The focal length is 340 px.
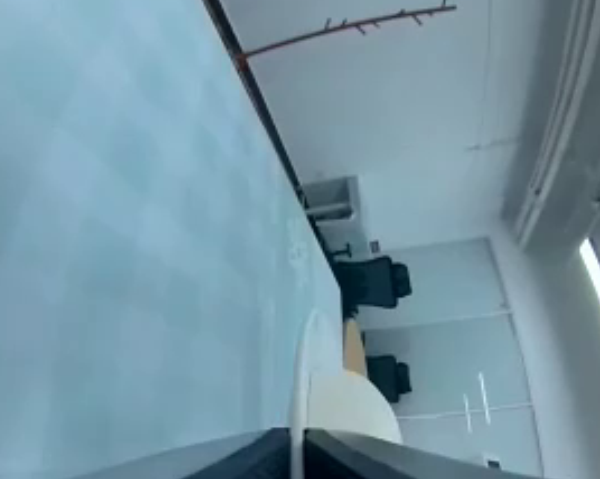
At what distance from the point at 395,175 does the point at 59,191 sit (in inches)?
151.97

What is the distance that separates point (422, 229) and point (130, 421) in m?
4.515

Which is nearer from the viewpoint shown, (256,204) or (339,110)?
(256,204)

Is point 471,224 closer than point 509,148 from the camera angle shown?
No

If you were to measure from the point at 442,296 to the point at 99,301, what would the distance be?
4195mm

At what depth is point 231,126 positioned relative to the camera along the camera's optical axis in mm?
469

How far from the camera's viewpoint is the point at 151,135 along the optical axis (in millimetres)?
283

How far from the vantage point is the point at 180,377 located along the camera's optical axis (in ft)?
0.871

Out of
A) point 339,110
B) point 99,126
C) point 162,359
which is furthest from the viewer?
point 339,110

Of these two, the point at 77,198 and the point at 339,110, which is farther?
the point at 339,110

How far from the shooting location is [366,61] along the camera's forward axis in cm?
272.0

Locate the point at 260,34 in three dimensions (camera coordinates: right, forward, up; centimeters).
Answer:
(-30.6, 252.3, 165.5)

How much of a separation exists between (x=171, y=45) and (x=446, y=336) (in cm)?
397.1

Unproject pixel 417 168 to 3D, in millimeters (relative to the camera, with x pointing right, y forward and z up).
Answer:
(1310, 3677, 799)

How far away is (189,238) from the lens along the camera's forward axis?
322 millimetres

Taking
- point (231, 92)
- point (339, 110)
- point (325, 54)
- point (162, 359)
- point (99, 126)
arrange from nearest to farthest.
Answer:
point (99, 126)
point (162, 359)
point (231, 92)
point (325, 54)
point (339, 110)

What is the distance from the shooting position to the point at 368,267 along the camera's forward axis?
10.281 ft

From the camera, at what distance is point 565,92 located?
230.9cm

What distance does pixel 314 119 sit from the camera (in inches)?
127.36

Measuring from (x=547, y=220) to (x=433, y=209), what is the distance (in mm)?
1467

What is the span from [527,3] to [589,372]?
11.948 ft

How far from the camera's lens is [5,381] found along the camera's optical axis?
0.412 ft

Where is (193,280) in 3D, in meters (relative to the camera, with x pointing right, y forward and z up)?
(-0.102, 0.316, -0.039)
